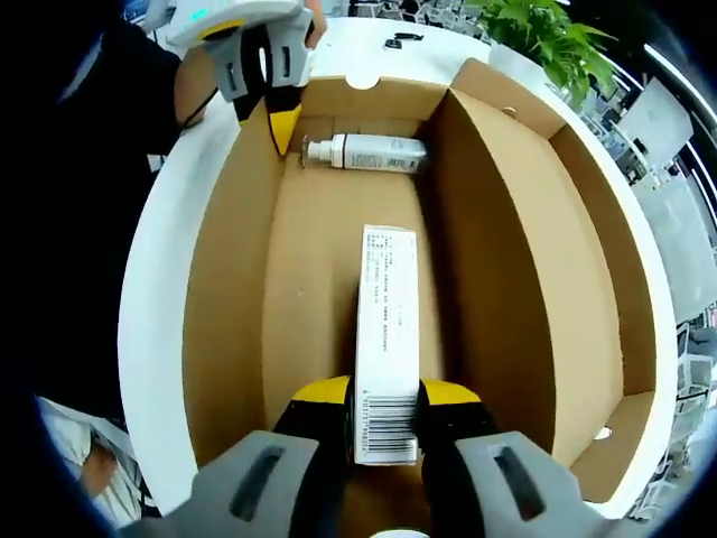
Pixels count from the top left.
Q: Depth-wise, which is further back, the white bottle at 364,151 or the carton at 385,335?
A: the white bottle
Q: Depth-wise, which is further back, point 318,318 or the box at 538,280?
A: point 318,318
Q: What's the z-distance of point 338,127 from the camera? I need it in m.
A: approximately 0.191 m
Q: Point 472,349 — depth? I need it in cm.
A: approximately 15.2 cm
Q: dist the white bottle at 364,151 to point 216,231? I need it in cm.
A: approximately 14.8 cm
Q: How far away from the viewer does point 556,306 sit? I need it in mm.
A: approximately 93 mm
